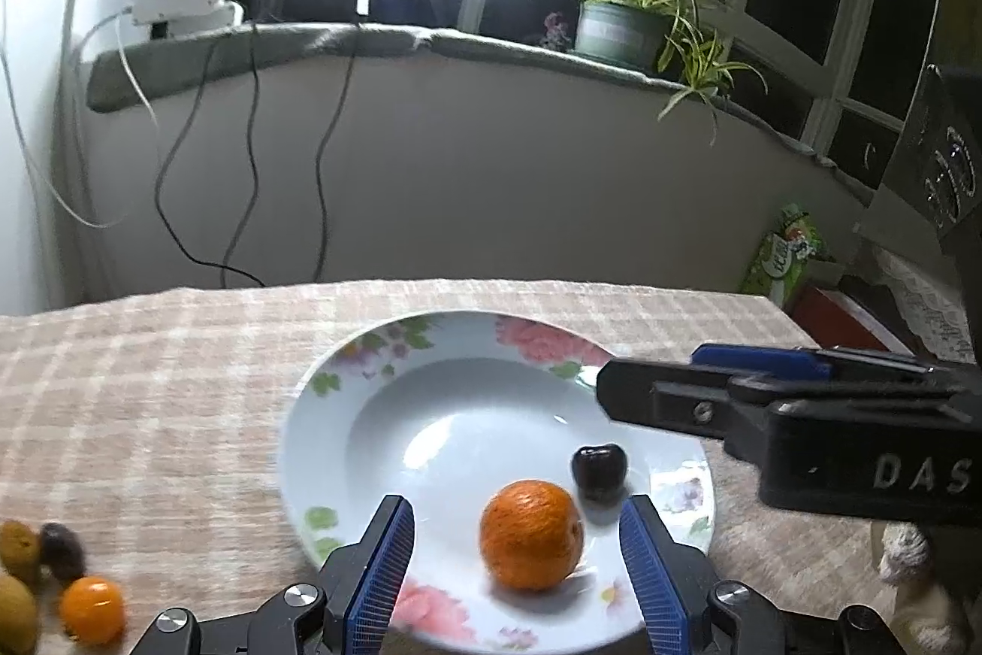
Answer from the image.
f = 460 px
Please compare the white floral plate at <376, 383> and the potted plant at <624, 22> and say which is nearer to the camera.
the white floral plate
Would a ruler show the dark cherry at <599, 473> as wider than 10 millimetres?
yes
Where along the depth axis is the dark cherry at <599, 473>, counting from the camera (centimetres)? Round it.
around 19 centimetres
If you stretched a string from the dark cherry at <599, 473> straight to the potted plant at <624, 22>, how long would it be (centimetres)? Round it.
around 65 centimetres
